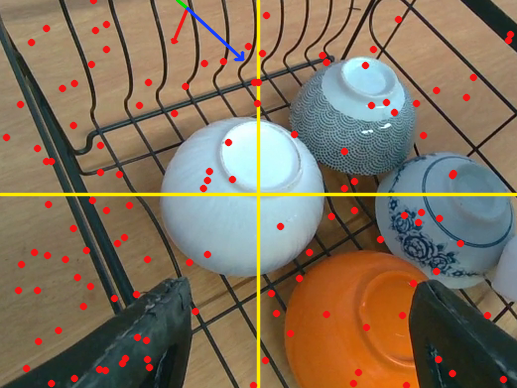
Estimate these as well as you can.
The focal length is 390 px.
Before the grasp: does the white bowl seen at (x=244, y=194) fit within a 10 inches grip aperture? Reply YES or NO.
YES.
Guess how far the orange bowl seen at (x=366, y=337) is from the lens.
8.5 inches.
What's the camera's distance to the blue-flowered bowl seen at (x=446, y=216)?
10.9 inches.
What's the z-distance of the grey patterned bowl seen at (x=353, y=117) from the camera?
12.1 inches.
